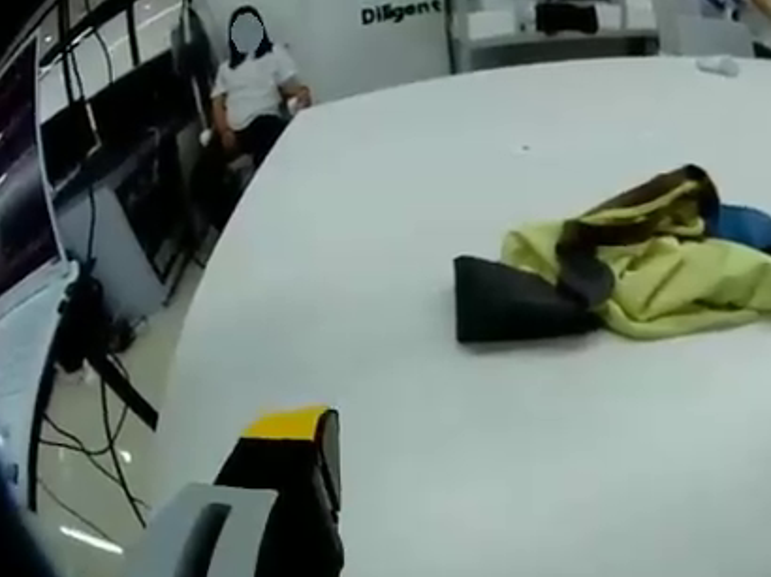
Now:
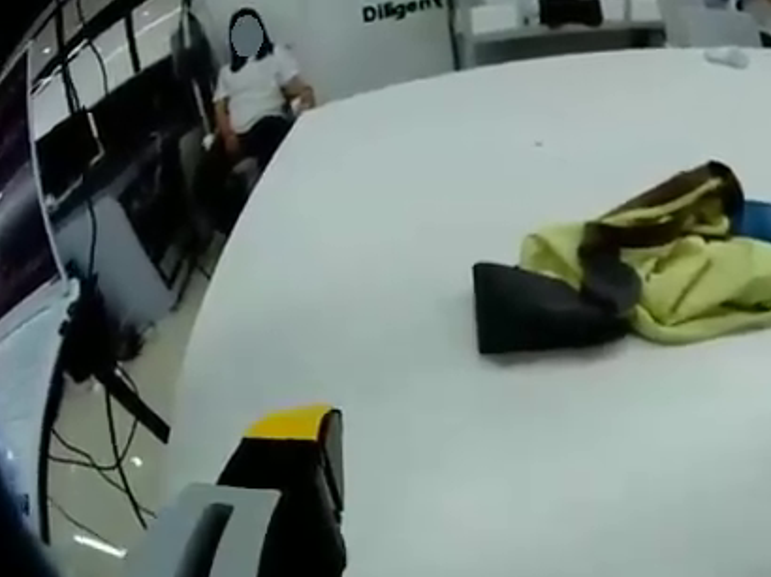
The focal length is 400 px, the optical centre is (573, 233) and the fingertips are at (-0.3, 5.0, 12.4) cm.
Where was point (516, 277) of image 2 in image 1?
[496, 271]
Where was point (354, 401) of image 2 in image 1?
[345, 392]
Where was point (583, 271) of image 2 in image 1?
[560, 267]
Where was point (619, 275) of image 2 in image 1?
[593, 271]
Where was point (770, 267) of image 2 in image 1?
[742, 268]
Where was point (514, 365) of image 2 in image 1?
[490, 355]
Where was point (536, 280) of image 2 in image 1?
[515, 275]
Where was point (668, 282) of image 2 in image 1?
[641, 280]
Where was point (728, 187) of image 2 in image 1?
[704, 189]
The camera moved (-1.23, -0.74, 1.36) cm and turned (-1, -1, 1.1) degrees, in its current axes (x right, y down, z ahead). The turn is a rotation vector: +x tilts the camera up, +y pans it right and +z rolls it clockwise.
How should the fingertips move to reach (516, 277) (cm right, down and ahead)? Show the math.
In image 1: (496, 271)
Lens distortion: too large to triangulate
Depth by eye ≈ 29.4 cm
Right of the camera = (x - centre x) * depth / focal length = (516 - 573) * 29.4 / 400 = -4.2 cm
Down from the camera = (y - centre y) * depth / focal length = (277 - 233) * 29.4 / 400 = 3.2 cm
Offset = (right, down, depth) - fingertips = (-4.2, 3.2, 29.4) - (-0.3, 5.0, 12.4) = (-3.9, -1.8, 17.0) cm
Would closing now pinch that exact spot? no
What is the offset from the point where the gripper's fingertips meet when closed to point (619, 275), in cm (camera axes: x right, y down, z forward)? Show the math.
In image 1: (593, 271)
Lens distortion: small
Corrected for the turn = (593, 271) rotated by (1, 1, -1.1) degrees = (601, 264)
Disparity in x = 601 - 619 = -18 px
Pixels from centre = 601 - 573 = 28 px
Depth = (focal length * move right - pixels from centre * move ahead) / disparity = (400 * (-1.23) - 28 * 1.36) / (-18) = (-492 - 38.08) / (-18) = -530.08 / (-18) = 29.4 cm
Right of the camera = (x - centre x) * depth / focal length = (619 - 573) * 29.4 / 400 = 3.4 cm
Down from the camera = (y - centre y) * depth / focal length = (275 - 233) * 29.4 / 400 = 3.1 cm
Offset = (right, down, depth) - fingertips = (3.4, 3.1, 29.4) - (-0.3, 5.0, 12.4) = (3.7, -1.9, 17.0) cm
Would closing now pinch that exact spot? no
